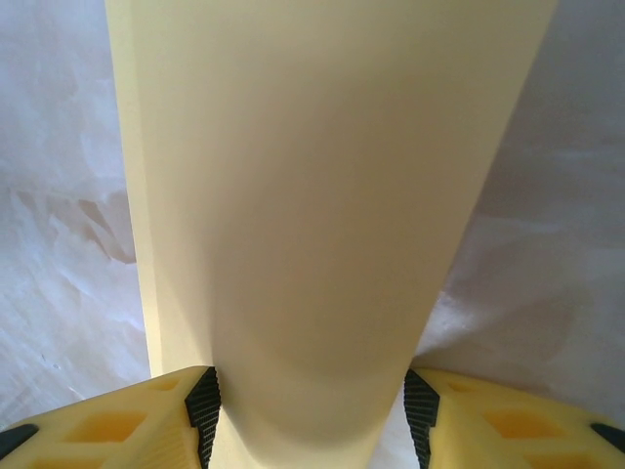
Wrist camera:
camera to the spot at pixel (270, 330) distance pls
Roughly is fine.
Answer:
Depth: 4 in.
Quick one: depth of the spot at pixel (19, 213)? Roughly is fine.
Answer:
Looks like 6 in.
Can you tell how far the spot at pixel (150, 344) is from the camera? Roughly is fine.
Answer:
The spot at pixel (150, 344) sits about 6 in away.
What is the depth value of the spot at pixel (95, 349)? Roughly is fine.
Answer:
It's roughly 7 in from the lens.
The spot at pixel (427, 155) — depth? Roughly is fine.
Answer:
It's 3 in away.
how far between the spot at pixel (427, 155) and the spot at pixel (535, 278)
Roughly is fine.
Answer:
approx 1 in
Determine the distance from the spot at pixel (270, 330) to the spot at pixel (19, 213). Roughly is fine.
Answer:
I'd say 5 in.
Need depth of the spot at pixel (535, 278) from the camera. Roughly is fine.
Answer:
3 in from the camera.
